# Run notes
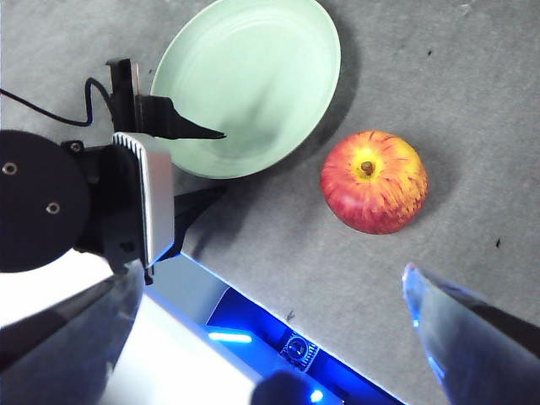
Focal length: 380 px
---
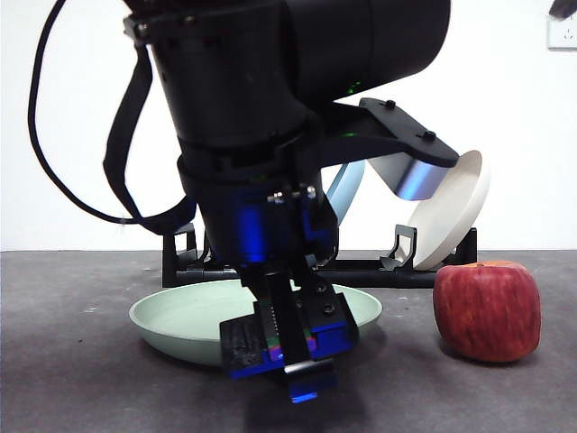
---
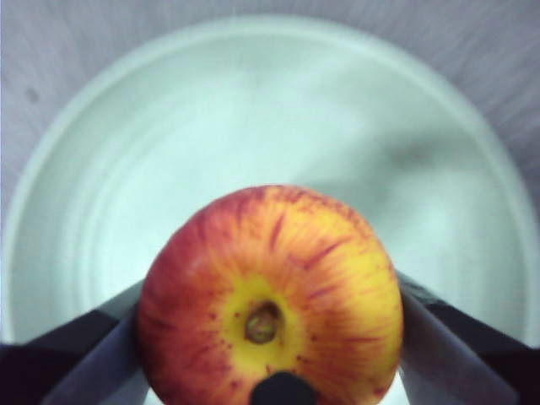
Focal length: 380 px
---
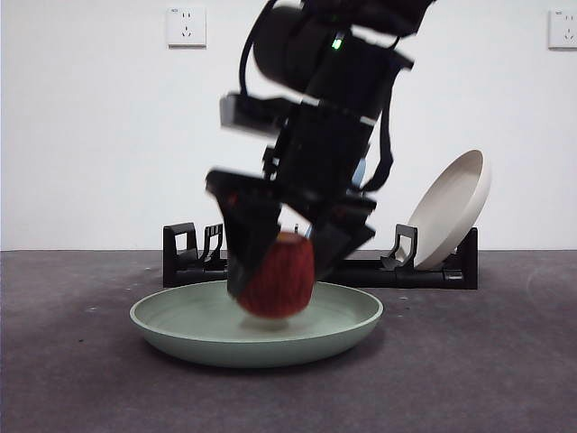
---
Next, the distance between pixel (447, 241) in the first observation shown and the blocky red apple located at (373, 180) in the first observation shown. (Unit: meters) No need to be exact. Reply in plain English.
Straight line: 0.08 meters.

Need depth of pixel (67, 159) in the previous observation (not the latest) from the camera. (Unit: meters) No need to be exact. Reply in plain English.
About 0.19 meters.

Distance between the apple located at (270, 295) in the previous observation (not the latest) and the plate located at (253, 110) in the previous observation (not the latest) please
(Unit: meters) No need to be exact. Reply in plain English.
About 0.11 meters.

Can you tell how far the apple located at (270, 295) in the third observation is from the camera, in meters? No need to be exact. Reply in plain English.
About 0.09 meters from the camera.

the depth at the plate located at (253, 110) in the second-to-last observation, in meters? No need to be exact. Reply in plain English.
The plate located at (253, 110) in the second-to-last observation sits about 0.18 meters away.

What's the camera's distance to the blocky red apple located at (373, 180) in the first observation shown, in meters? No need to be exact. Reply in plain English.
Maybe 0.25 meters.

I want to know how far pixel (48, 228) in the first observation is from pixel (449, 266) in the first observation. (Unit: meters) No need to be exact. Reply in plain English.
Approximately 0.25 meters.

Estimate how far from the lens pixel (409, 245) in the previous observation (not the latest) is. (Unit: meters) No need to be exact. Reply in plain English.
I'd estimate 0.17 meters.

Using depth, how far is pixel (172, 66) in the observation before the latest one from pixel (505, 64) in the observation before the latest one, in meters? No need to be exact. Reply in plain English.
It comes to 0.16 meters.

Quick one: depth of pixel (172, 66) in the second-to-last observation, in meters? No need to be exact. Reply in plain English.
It's 0.19 meters away.

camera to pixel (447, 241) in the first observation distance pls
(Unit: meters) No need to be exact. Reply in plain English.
0.28 meters, roughly.

